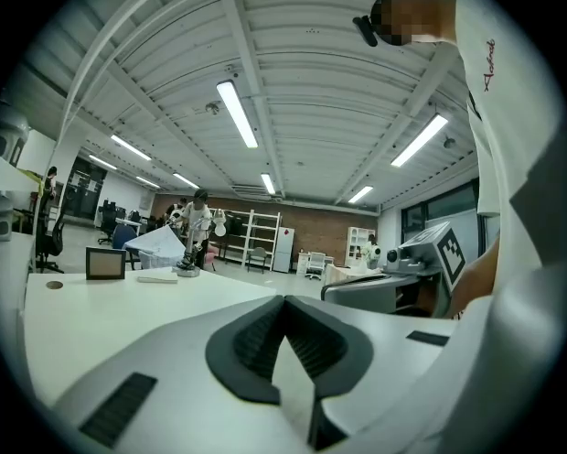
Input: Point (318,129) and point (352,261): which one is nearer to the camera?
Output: Point (318,129).
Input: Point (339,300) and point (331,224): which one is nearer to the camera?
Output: Point (339,300).
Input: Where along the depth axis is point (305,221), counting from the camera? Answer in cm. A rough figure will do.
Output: 480 cm.
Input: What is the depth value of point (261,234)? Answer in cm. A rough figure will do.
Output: 465 cm.
